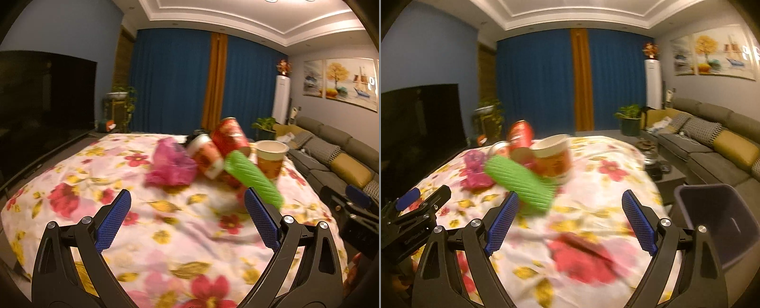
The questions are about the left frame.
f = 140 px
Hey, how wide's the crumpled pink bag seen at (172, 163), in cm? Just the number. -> 9.1
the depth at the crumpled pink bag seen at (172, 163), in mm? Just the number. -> 250
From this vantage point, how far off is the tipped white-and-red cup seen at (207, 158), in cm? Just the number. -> 28.2
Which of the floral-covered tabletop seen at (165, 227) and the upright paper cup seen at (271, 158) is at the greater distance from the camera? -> upright paper cup
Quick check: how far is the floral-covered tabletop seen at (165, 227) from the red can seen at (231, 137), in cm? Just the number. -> 19.9
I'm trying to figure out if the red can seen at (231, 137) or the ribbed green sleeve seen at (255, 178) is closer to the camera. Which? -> ribbed green sleeve
